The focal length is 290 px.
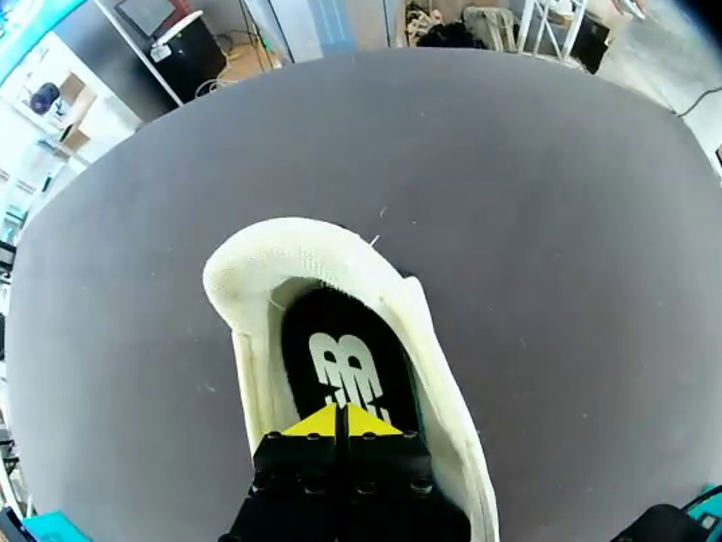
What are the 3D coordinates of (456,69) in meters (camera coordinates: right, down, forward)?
(0.106, -0.220, 0.239)

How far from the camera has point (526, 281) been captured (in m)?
0.171

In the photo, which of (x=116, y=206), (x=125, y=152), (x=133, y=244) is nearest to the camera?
(x=133, y=244)

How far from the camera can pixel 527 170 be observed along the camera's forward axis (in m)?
0.195

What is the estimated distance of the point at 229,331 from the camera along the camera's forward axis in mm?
184

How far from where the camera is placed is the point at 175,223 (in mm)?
219

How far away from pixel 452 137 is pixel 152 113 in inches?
78.24

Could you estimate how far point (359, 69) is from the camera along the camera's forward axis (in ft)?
0.823

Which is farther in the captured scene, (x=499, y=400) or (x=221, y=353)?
(x=221, y=353)

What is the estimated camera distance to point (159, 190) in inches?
9.32

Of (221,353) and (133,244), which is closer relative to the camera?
(221,353)

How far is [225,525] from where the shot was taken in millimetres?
139

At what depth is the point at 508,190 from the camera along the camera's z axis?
191 millimetres

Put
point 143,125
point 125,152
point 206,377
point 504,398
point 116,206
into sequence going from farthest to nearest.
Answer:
point 143,125 → point 125,152 → point 116,206 → point 206,377 → point 504,398

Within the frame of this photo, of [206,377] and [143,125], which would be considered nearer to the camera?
[206,377]

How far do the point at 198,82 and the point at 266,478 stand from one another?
2.151 metres

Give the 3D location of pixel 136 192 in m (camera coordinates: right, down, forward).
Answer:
(-0.255, -0.098, 0.244)

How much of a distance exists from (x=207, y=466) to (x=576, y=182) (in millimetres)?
383

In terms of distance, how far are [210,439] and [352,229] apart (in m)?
0.188

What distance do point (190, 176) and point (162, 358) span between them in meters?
0.173

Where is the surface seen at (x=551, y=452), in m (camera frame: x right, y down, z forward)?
(0.138, 0.122, 0.135)

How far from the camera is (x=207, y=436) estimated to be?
0.163m

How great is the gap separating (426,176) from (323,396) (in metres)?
0.165
